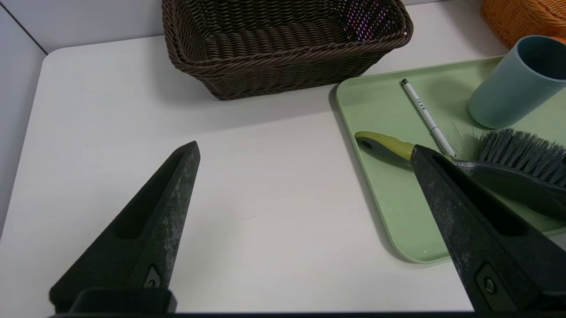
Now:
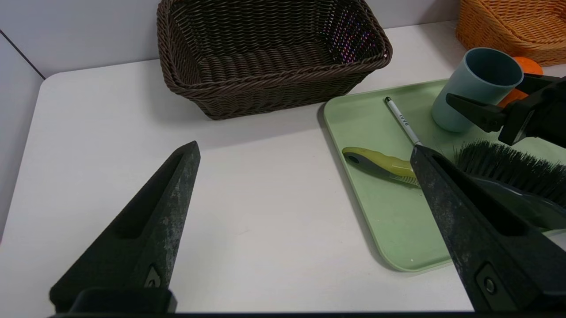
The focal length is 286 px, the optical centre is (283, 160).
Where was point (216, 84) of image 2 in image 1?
[224, 61]
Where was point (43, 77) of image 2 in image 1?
[45, 52]
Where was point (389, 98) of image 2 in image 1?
[406, 80]
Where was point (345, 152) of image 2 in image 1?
[357, 136]
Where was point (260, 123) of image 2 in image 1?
[269, 105]
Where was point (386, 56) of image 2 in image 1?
[406, 34]
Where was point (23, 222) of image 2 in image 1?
[27, 201]
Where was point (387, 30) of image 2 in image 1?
[407, 6]
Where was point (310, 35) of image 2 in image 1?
[324, 11]
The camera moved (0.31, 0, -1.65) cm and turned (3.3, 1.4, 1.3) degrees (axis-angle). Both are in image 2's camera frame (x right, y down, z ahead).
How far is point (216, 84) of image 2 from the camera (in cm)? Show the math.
Same point in image 1: (224, 61)
Lens distortion: small
With the camera's turn undone = (224, 61) rotated by (-3.3, -1.4, -1.3) degrees = (216, 80)
Parallax in y = 80 - 84 = -4 px, too small to triangulate
Depth by eye ≈ 33.5 cm
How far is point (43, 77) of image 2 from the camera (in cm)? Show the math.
Same point in image 1: (45, 52)
Lens distortion: small
With the camera's turn undone = (45, 52) rotated by (-3.3, -1.4, -1.3) degrees = (36, 74)
Parallax in x = 36 - 43 = -7 px, too small to triangulate
Depth by eye ≈ 47.3 cm
